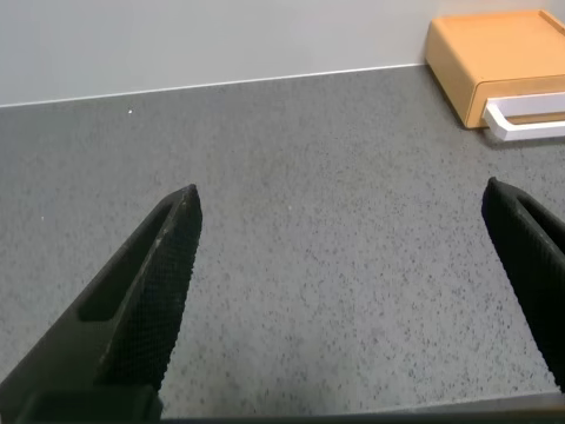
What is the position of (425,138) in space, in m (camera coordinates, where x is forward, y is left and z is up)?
(0.528, -0.205, 0.105)

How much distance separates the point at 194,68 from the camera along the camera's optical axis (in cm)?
67.7

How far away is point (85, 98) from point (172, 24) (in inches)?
8.71

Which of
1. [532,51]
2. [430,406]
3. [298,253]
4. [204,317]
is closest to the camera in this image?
[430,406]

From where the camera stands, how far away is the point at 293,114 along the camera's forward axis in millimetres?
605

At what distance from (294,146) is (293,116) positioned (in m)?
0.079

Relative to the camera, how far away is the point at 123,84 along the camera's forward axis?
696 millimetres

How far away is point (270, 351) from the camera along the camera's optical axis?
1.137 ft

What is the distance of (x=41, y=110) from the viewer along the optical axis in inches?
27.62

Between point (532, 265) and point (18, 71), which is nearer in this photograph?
point (532, 265)

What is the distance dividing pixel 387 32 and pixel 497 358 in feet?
1.764

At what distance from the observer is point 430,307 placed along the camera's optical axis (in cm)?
35.5

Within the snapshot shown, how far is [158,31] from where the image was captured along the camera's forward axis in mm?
634

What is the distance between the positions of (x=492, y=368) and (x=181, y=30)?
2.093 feet

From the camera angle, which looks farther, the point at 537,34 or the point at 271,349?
the point at 537,34

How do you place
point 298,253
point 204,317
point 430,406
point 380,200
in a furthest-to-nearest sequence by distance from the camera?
point 380,200 → point 298,253 → point 204,317 → point 430,406

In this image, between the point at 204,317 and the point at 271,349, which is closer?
the point at 271,349

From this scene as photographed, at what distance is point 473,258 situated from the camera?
0.386 metres

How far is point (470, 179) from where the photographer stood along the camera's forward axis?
463 millimetres

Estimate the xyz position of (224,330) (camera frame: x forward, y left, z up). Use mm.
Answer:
(367, 55, -113)

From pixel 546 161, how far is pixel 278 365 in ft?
1.384

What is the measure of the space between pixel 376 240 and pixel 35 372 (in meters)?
0.380

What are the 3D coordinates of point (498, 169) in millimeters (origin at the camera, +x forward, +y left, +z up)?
(469, -280, 56)
